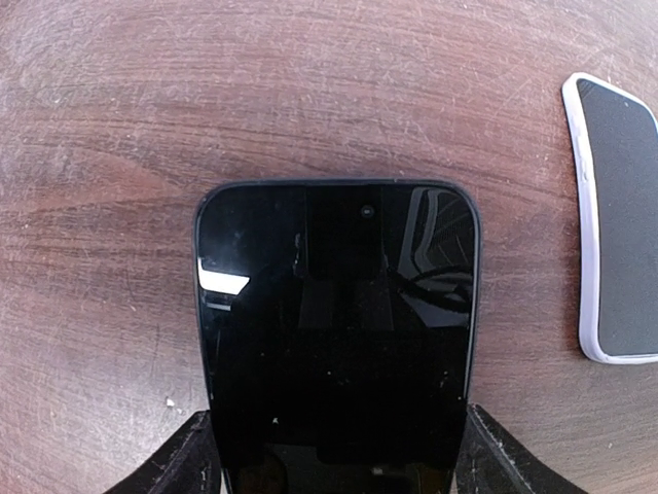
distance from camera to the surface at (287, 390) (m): 0.094
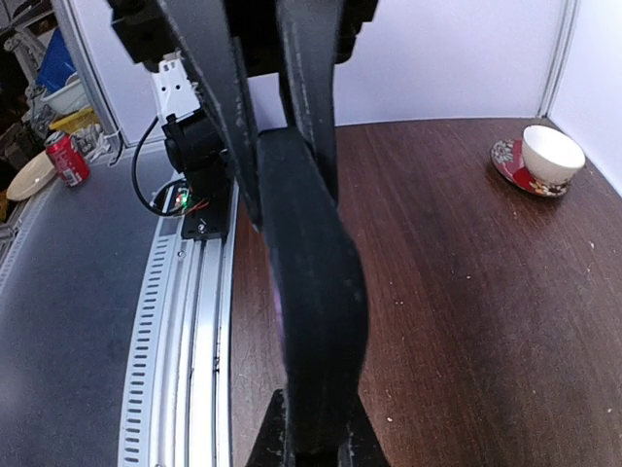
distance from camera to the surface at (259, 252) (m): 0.422
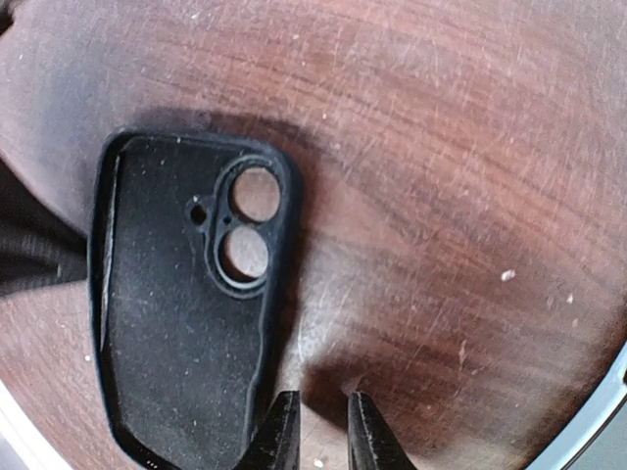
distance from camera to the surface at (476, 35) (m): 0.073
